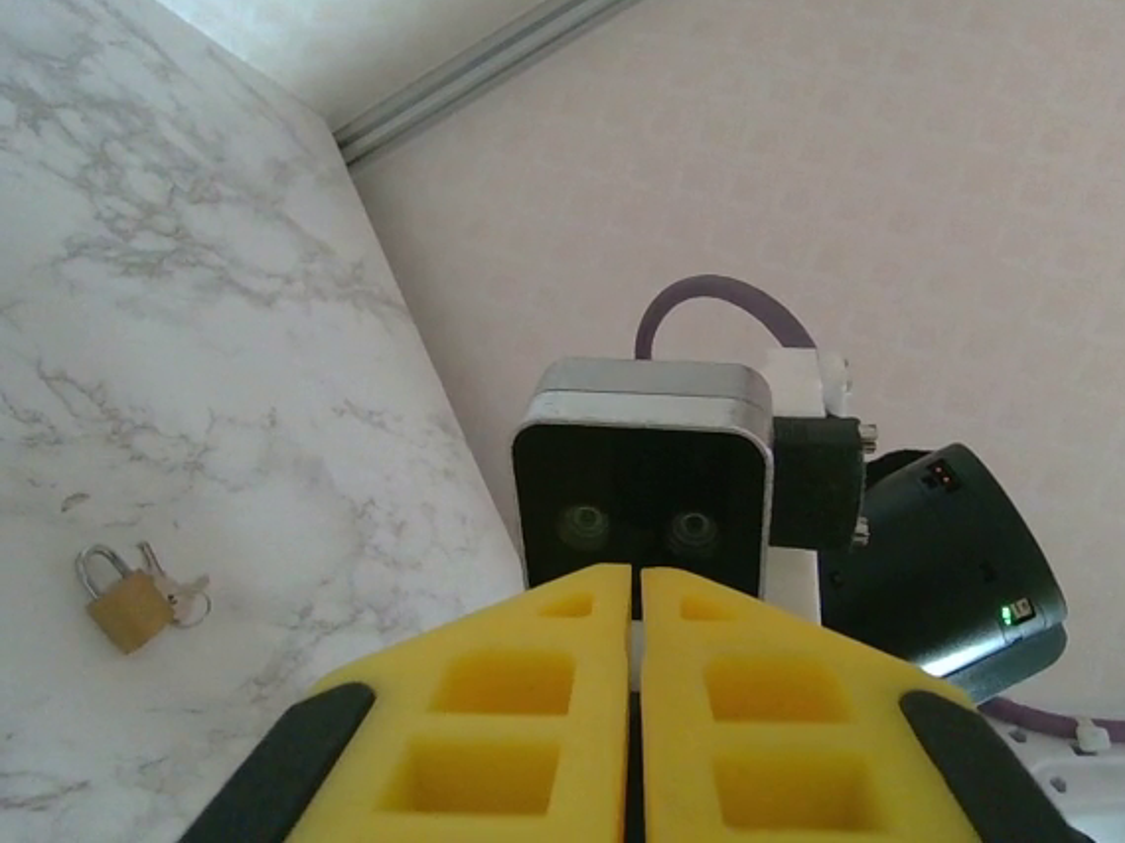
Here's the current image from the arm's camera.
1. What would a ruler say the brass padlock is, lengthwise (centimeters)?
4.4 cm
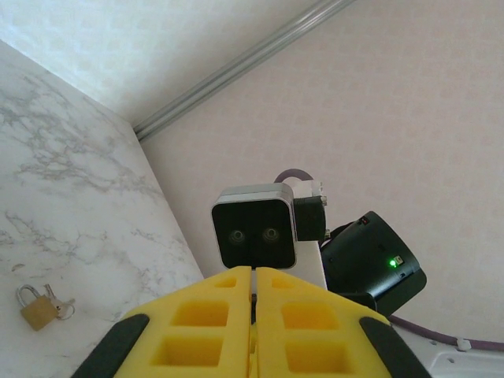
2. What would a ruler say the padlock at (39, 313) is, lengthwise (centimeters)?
4.4 cm
